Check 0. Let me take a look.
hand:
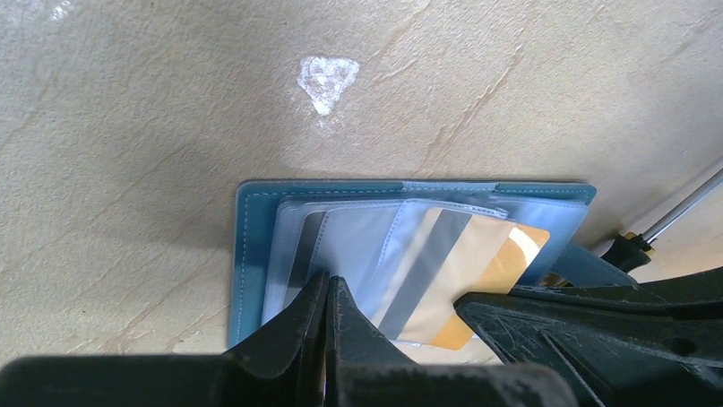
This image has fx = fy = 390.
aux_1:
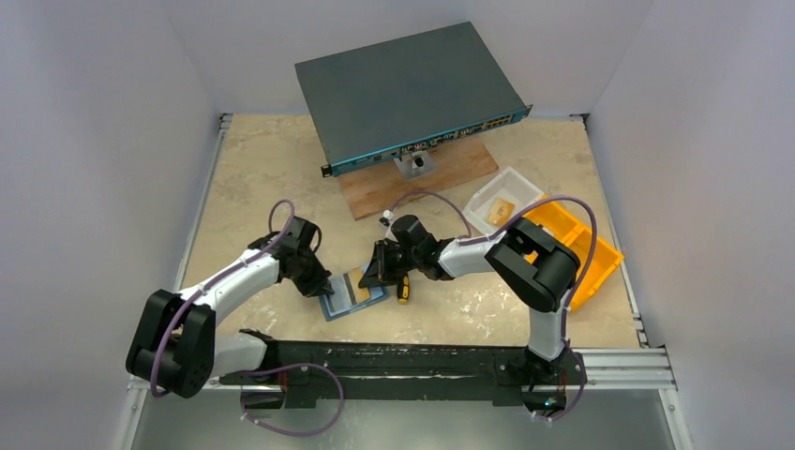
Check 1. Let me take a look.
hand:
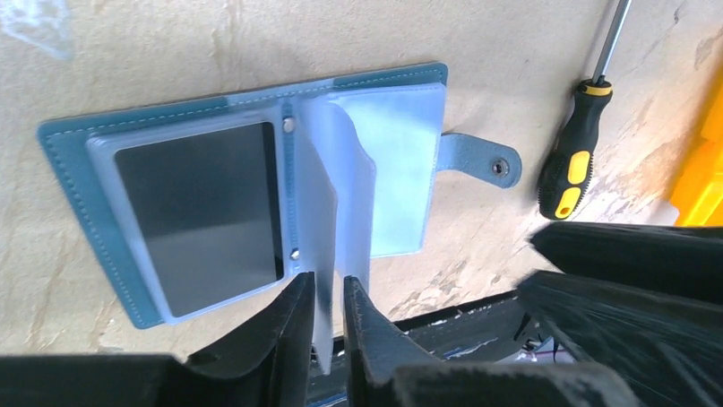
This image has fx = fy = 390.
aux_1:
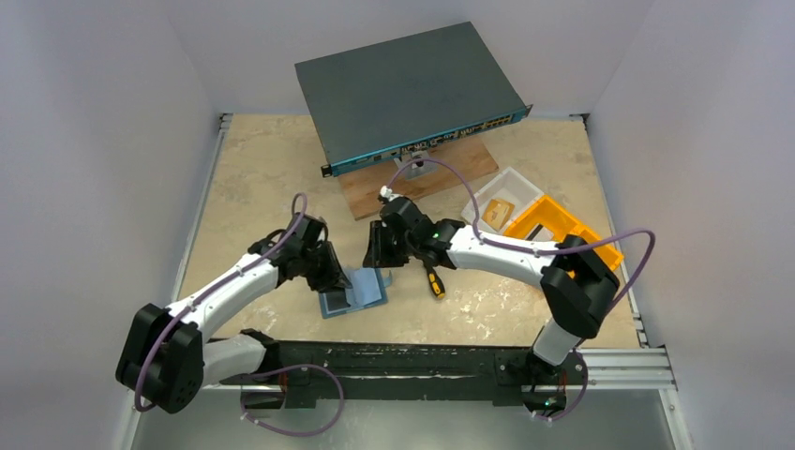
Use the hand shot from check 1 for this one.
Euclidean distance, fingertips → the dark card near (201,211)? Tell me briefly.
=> 5.6 cm.
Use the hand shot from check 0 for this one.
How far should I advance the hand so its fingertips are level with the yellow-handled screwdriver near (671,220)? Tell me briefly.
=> The yellow-handled screwdriver near (671,220) is 7.2 cm ahead.
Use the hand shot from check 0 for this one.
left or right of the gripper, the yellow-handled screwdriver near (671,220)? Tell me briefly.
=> right
